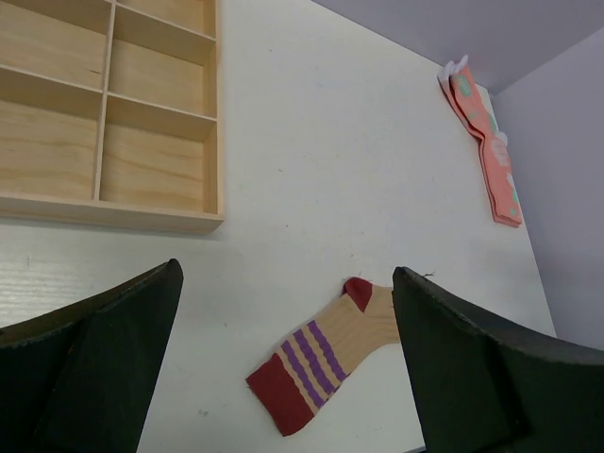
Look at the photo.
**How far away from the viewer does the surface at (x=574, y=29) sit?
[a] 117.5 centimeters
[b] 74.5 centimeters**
b

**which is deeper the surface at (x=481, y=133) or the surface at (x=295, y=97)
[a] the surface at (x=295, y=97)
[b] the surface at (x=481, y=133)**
b

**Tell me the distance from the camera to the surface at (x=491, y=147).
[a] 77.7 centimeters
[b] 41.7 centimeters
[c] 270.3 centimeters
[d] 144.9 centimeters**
a

